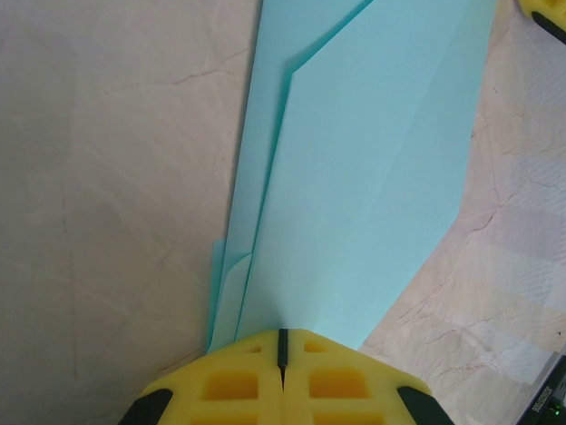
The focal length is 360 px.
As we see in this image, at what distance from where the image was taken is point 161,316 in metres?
0.070

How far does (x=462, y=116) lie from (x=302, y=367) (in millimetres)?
107

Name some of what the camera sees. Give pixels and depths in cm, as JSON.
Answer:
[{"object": "turquoise paper", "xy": [375, 177], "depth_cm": 10.2}]

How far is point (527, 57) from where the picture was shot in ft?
0.514

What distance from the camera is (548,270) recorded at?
0.275 metres

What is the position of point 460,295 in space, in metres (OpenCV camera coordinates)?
(0.085, 0.040, 0.170)

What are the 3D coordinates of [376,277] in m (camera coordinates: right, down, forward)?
(0.030, 0.021, 0.115)

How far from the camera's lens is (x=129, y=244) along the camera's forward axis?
6.3 centimetres

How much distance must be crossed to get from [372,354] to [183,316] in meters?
0.082

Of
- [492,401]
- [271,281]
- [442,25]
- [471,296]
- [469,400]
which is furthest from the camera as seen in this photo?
[492,401]

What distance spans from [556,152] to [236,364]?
0.782 feet

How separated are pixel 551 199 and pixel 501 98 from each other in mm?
128

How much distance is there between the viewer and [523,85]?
0.161m

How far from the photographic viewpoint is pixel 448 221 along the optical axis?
14.1 cm

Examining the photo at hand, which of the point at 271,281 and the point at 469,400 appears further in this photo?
the point at 469,400

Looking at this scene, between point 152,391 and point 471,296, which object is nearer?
point 152,391

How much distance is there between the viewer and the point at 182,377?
6.6cm

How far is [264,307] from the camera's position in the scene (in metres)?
0.086
